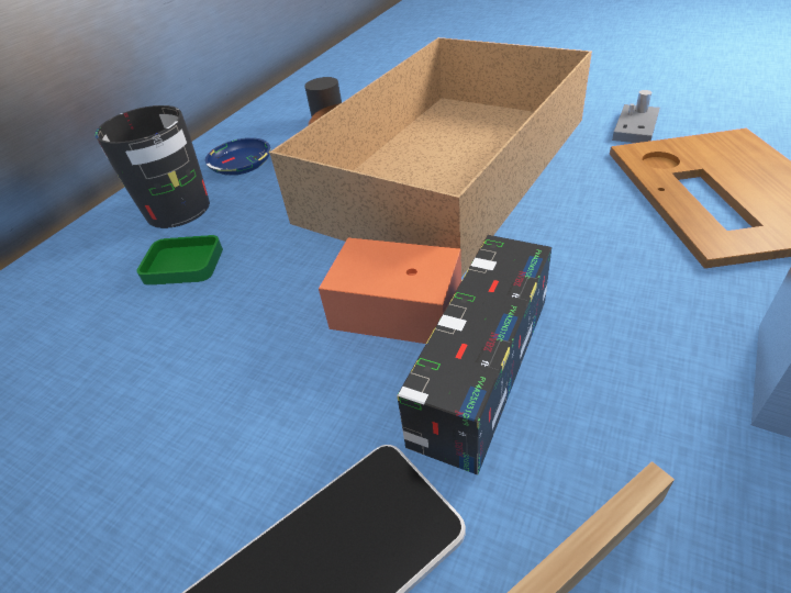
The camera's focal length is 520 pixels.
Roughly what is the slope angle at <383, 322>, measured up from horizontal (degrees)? About 90°.
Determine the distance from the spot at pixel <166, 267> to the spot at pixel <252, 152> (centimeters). About 22 cm.
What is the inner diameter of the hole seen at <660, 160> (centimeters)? About 4 cm.
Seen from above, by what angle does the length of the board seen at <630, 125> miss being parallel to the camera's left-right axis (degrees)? About 64°.
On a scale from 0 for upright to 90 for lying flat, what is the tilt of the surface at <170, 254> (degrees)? About 89°.
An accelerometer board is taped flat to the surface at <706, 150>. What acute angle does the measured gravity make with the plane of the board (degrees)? About 90°.
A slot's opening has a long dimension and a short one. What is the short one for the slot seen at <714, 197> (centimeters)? About 3 cm.
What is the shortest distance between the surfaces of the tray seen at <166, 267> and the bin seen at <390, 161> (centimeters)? About 7 cm.
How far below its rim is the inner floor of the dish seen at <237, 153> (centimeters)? About 1 cm.
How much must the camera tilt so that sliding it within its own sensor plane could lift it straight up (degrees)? About 43°.
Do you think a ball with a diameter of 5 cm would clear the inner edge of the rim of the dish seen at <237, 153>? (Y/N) Y.
